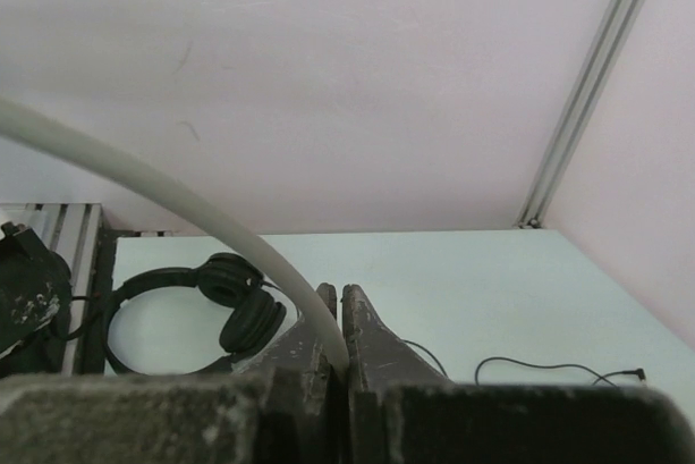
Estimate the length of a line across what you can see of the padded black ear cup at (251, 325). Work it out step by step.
Physical span: about 6.3 cm
Edge pixels: (231, 352), (272, 298)
Apparent span = sqrt((272 - 231)^2 + (352 - 298)^2) = 68 px
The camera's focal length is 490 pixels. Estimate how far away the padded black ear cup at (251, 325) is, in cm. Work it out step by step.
Distance = focal length * physical span / apparent span = 490 * 6.3 / 68 = 45.4 cm
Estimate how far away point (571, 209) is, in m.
0.827
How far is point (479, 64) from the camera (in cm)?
71.6
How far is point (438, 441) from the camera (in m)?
0.032
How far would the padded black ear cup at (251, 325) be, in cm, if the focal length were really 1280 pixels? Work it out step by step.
Distance = focal length * physical span / apparent span = 1280 * 6.3 / 68 = 118.6 cm
